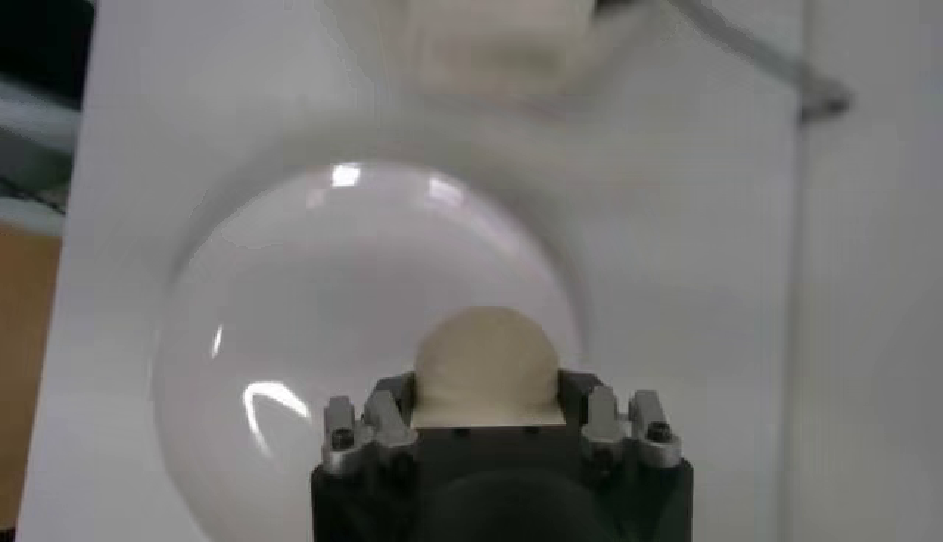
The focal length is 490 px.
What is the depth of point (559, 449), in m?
0.153
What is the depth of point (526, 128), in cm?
40.6
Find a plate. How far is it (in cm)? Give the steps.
Position in the image: (296, 318)
Edges: (163, 447), (510, 216)
Size in pixels = √((510 − 163)² + (447 − 216)²) = 417 px
Physical size ≈ 30.3 cm
Distance from the camera = focal length × physical size ÷ size in pixels = 490 × 30.3 ÷ 417 = 35.6 cm
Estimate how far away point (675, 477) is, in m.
0.144
